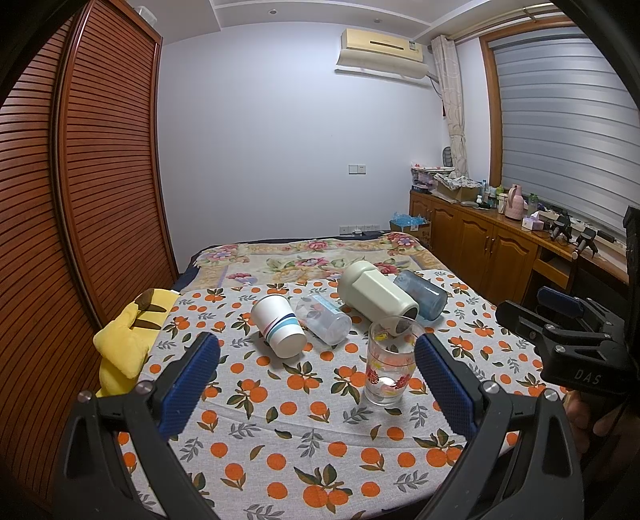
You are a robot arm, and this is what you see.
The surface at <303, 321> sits 0.40 m from the camera.
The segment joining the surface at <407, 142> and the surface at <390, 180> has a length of 0.46 m.
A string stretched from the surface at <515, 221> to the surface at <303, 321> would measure 1.68 m.
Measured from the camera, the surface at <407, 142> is 2.18 m away.
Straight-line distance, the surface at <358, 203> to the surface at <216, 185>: 1.38 m.
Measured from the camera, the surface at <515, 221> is 1.27 m away.
